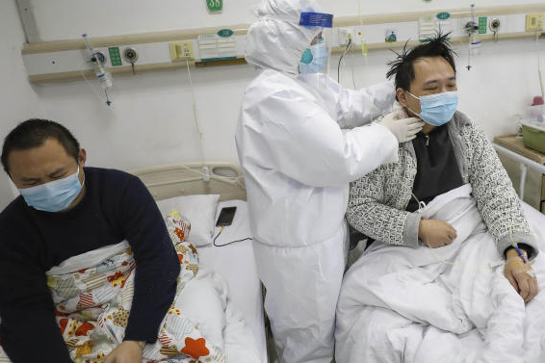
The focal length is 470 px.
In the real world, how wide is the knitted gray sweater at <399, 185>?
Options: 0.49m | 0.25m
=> 0.49m
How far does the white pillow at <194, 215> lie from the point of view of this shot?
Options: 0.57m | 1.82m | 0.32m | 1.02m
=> 1.82m
